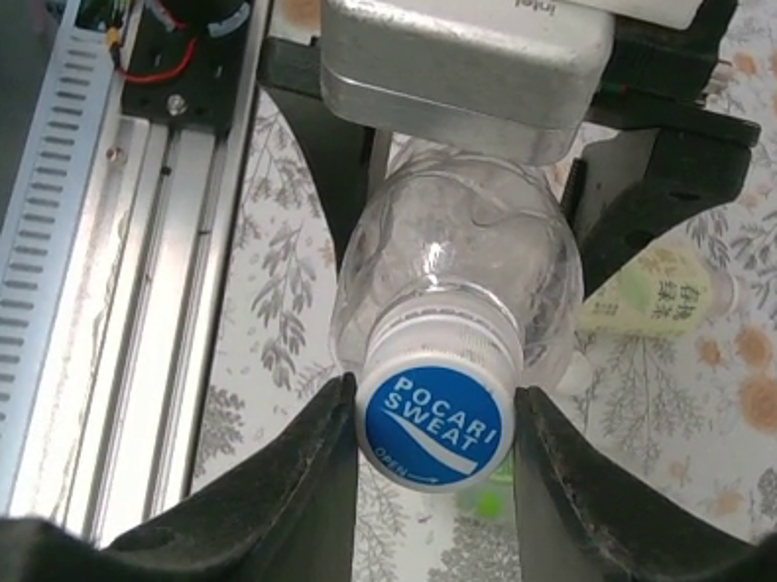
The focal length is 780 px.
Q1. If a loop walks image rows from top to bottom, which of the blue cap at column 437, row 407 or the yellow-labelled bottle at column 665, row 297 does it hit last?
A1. the blue cap

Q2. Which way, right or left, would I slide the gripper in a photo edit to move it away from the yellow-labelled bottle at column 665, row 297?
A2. left

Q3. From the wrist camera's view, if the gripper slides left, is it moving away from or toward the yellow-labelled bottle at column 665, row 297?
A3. away from

